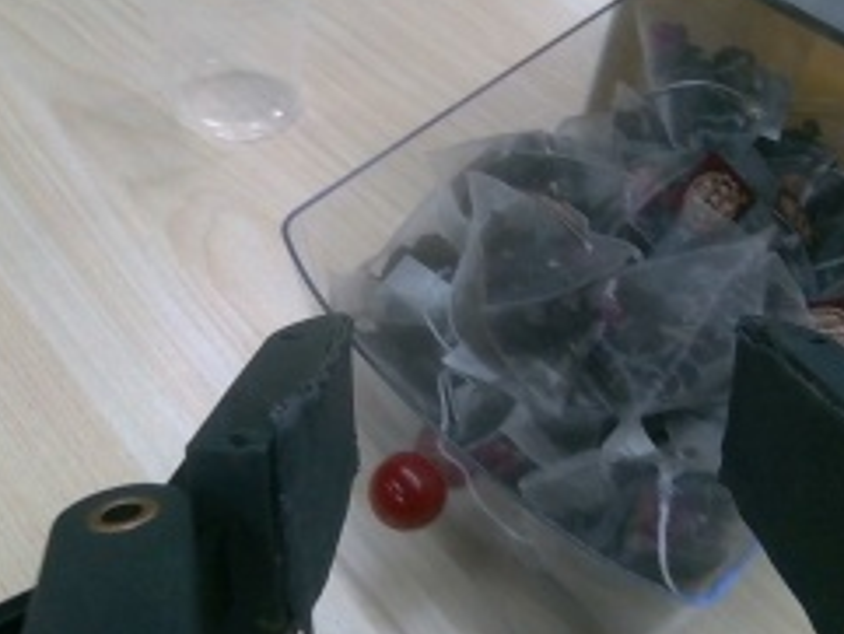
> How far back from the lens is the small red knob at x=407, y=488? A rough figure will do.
The camera is 165 millimeters from the small red knob at x=407, y=488.
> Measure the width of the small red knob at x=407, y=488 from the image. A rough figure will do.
Probably around 15 millimeters.
